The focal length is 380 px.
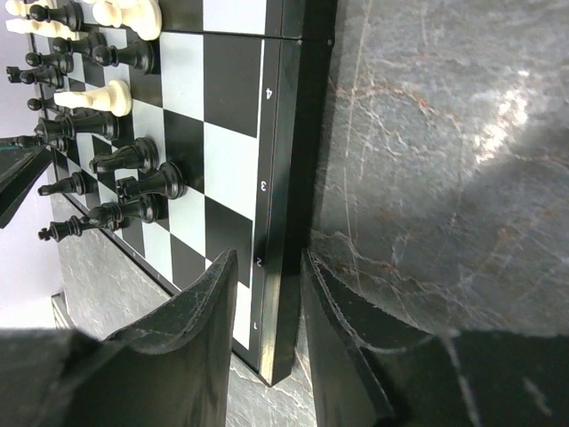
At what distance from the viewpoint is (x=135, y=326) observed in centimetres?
7.9

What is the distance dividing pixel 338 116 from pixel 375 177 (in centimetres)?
2.4

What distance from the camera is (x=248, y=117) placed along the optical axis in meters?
0.13

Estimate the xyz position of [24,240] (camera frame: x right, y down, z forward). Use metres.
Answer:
(-0.355, 0.037, 0.508)

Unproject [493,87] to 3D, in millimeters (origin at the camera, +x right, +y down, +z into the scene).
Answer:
(50, -30, 93)

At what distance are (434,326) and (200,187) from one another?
0.348ft

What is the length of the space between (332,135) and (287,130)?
0.054 ft

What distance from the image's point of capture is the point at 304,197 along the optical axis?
138 mm

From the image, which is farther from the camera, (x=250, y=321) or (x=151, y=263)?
(x=151, y=263)

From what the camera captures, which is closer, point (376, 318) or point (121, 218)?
point (376, 318)

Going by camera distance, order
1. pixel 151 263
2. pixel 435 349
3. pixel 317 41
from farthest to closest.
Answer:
pixel 151 263 → pixel 317 41 → pixel 435 349

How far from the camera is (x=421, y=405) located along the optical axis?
39mm

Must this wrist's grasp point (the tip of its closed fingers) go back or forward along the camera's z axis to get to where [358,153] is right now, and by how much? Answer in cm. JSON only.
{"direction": "back", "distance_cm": 2.5}

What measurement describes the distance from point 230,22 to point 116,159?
0.304 ft

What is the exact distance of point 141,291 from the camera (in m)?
0.30

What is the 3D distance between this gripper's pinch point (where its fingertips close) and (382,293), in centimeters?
4.4

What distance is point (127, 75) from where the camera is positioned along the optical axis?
0.613ft

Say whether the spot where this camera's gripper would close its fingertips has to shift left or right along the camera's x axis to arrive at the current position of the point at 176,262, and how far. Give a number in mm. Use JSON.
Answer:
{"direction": "left", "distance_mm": 51}

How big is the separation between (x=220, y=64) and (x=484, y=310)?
0.382ft

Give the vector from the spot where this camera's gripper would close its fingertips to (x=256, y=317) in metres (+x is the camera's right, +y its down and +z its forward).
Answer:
(-0.006, 0.026, 0.013)

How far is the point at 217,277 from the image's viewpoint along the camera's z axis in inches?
4.36

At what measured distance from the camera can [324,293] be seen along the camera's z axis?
0.10 metres

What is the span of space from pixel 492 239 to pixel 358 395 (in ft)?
0.22

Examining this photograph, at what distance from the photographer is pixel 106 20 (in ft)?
0.51

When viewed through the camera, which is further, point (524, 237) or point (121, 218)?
point (121, 218)

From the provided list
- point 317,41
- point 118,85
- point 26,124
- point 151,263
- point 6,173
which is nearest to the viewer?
point 317,41

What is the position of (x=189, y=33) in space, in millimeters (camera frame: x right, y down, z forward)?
(-36, -69, 145)
